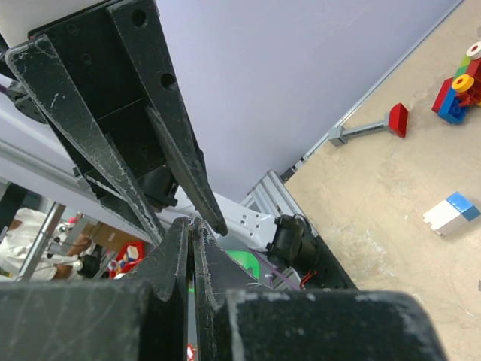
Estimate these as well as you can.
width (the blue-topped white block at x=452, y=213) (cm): 4.5
